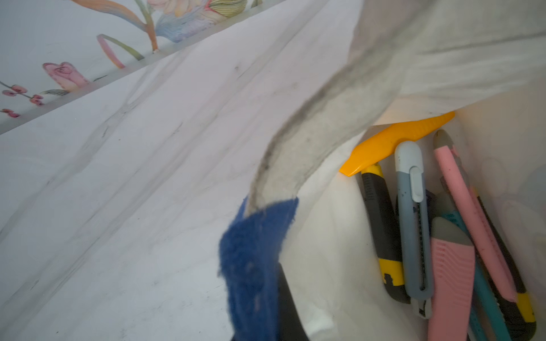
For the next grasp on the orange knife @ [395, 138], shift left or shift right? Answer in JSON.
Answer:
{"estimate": "right"}
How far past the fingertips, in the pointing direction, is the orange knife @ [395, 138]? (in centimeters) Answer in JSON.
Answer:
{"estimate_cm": 12.7}
